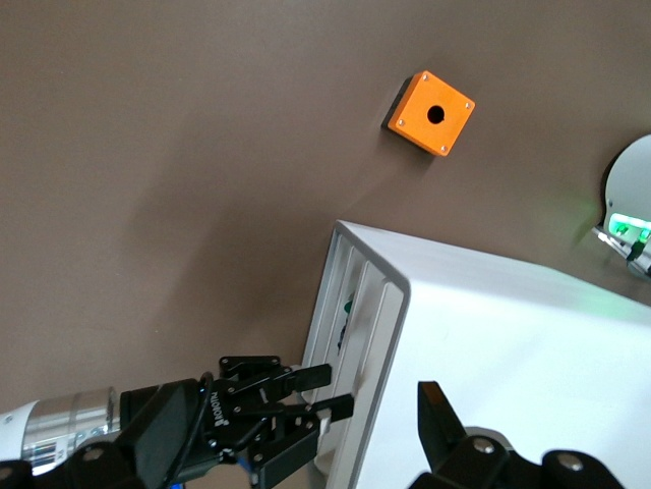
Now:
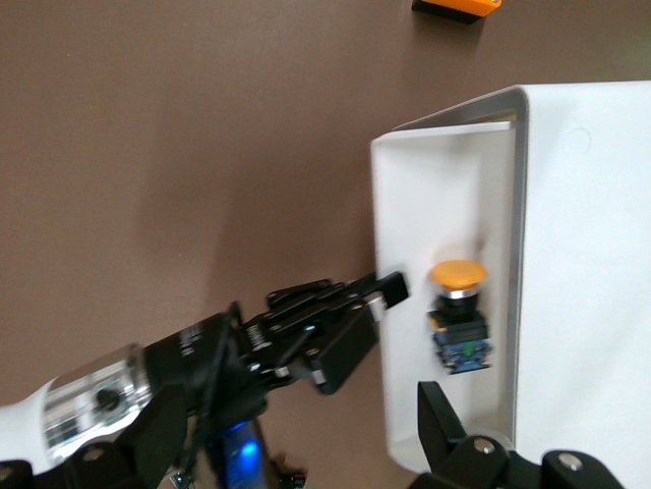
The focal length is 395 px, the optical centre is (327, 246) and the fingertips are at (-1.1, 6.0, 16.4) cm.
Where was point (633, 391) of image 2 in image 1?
out of view
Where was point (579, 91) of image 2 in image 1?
[451, 292]
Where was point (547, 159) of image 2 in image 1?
[415, 333]
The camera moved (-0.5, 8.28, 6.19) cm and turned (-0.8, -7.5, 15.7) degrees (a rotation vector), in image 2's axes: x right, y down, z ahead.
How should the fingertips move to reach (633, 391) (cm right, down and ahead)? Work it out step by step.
Match in image 1: out of view, so can't triangulate
Depth ≈ 25.5 cm
Right of the camera ≈ 20.0 cm
Down from the camera ≈ 9.5 cm
From the fingertips = (right, down, depth) - fingertips = (20.0, 9.5, 25.5) - (-1.1, 6.0, 16.4) = (21.1, 3.5, 9.1) cm
If I closed now, would that point be between the fingertips? no
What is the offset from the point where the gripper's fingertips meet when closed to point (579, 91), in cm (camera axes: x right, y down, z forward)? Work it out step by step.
Match in image 1: (451, 292)
Lens distortion: small
Corrected for the turn = (451, 292) rotated by (0.8, 7.5, -15.7) degrees = (517, 244)
Shift in y = 244 - 91 = 153 px
Pixels from centre = 244 - 246 = -2 px
Depth = (focal length × move down - pixels from centre × move ahead) / shift = (395 × 8.28 - (-2) × 6.19) / 153 = (3270.6 - (-12.38)) / 153 = 3282.98 / 153 = 21.5 cm
Right of the camera ≈ 13.9 cm
Down from the camera ≈ -8.5 cm
From the fingertips = (right, down, depth) - fingertips = (13.9, -8.5, 21.5) - (-1.1, 6.0, 16.4) = (15.0, -14.5, 5.1) cm
If I closed now, would that point be between the fingertips? no
